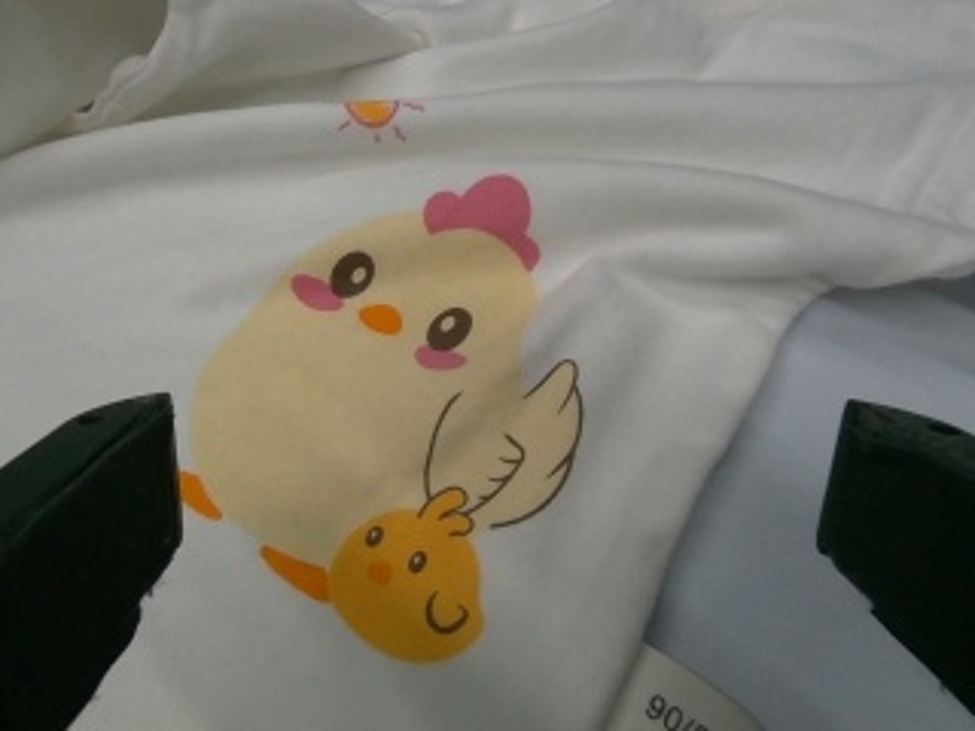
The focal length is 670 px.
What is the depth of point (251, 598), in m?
0.13
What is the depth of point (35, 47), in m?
0.19
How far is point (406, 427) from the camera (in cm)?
15.2
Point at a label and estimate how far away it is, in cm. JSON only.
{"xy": [684, 702], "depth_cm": 11.4}
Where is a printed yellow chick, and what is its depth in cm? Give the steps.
Pixel: (376, 412)
Edge pixels: (200, 470), (519, 340)
Span in pixels = √((519 - 200)² + (470 - 340)²) = 344 px
Physical span ≈ 8.1 cm
Depth = focal length × physical span / span in pixels = 670 × 8.1 / 344 = 15.8 cm
